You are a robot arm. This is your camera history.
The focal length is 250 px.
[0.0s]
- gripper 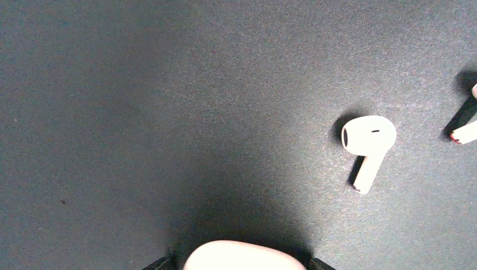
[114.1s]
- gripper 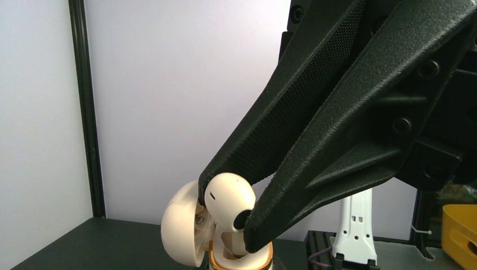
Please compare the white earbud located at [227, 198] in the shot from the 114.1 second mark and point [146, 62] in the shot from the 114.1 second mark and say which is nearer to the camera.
the white earbud located at [227, 198] in the shot from the 114.1 second mark
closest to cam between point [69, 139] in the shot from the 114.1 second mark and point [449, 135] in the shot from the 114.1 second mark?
point [449, 135] in the shot from the 114.1 second mark
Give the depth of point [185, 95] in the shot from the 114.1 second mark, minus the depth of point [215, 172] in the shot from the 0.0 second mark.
62.9 cm
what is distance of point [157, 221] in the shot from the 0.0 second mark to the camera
approx. 10.5 cm
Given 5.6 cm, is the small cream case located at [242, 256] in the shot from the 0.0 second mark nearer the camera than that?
no
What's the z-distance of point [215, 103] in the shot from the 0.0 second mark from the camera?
approx. 9.6 cm
